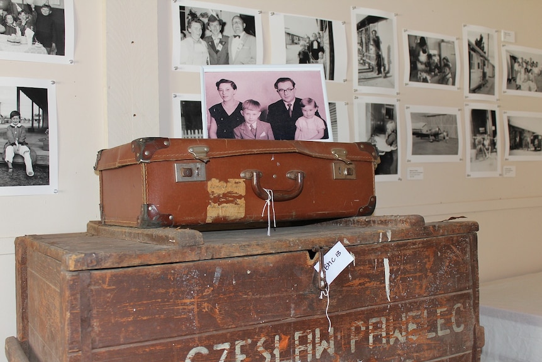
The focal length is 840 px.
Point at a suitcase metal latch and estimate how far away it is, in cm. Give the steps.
Position in the image: (190, 172)
Opposite edges: (175, 172), (205, 172)
Span in pixels = 205 - 175 = 30 px
Real span ≈ 6.3 cm
Depth = focal length * real span / span in pixels = 840 * 6.3 / 30 = 176.4 cm
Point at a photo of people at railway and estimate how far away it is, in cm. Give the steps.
Position in the image: (375, 51)
Opposite edges: (373, 14), (377, 86)
Span in pixels = sqrt((377 - 373)^2 + (86 - 14)^2) = 72 px
Real span ≈ 22.8 cm
Depth = focal length * real span / span in pixels = 840 * 22.8 / 72 = 266.0 cm
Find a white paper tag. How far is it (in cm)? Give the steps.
Position in the image: (335, 261)
Opposite edges: (326, 281), (344, 247)
Span in pixels = sqrt((344 - 326)^2 + (281 - 247)^2) = 38 px
Real span ≈ 7.9 cm
Depth = focal length * real span / span in pixels = 840 * 7.9 / 38 = 174.6 cm
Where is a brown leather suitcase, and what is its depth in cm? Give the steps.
Position in the image: (233, 181)
Opposite edges: (100, 186), (371, 178)
Span in pixels = sqrt((371 - 100)^2 + (186 - 178)^2) = 271 px
Real span ≈ 58.7 cm
Depth = focal length * real span / span in pixels = 840 * 58.7 / 271 = 181.9 cm
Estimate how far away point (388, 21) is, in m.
2.683
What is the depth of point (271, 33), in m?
2.418
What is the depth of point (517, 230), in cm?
299.4
